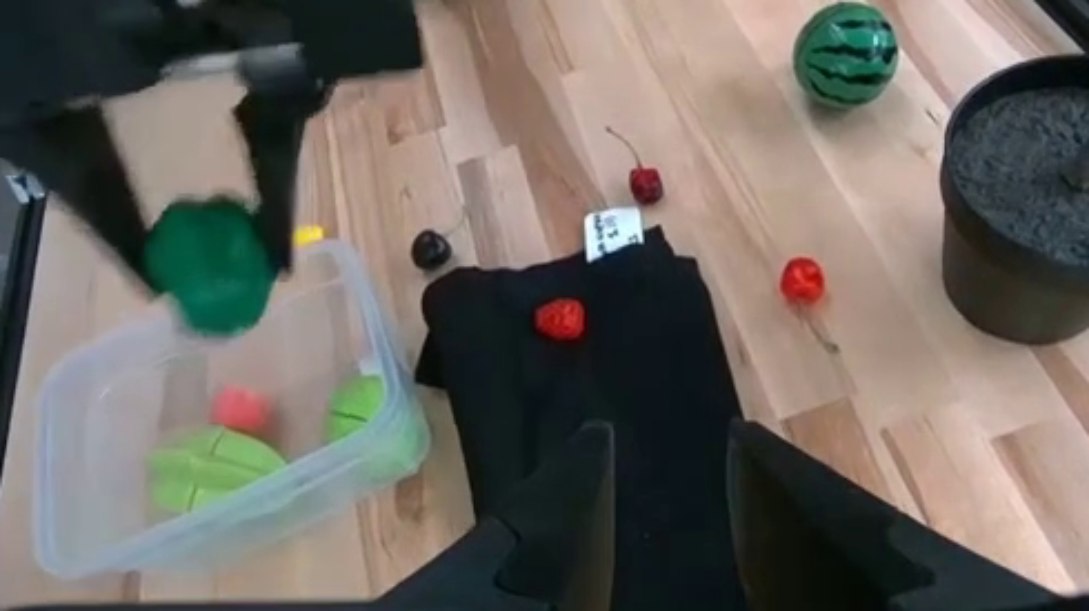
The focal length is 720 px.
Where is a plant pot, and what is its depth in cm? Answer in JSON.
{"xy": [1030, 296], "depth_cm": 32.3}
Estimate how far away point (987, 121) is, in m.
0.339
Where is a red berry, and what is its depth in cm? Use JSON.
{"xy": [803, 278], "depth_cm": 39.0}
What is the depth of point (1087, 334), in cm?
36.8
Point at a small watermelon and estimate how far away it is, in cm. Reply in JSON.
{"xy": [847, 47], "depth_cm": 42.1}
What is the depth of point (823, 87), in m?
0.439
